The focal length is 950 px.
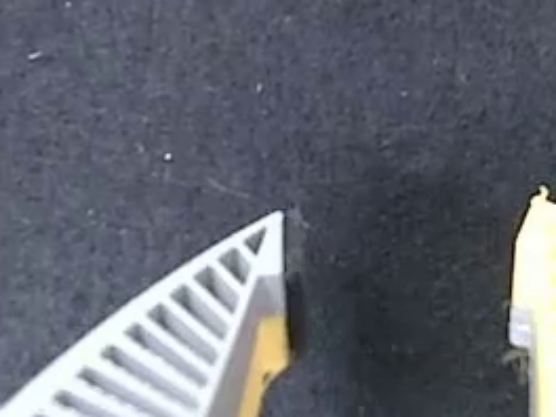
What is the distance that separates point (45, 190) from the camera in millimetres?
153

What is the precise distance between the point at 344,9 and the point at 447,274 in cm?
4.4

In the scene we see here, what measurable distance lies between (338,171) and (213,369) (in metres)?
0.050

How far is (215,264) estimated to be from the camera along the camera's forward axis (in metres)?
0.119

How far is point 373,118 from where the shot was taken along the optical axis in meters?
0.145

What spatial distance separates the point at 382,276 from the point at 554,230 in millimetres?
35

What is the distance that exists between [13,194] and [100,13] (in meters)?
0.031

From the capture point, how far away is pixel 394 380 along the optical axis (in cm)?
14.6

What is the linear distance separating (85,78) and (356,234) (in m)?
0.049

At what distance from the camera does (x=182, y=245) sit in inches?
5.89

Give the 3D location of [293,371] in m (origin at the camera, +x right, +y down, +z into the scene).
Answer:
(0.003, 0.025, 0.148)

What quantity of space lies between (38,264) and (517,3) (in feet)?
0.276

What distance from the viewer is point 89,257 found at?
152 millimetres

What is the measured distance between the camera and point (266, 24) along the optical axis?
0.147 metres

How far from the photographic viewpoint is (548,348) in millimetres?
100

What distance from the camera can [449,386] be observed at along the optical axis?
14.5 centimetres

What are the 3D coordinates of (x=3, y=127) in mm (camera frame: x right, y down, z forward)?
(-43, -13, 154)

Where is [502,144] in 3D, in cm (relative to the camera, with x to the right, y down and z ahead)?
(3.4, -1.0, 14.2)
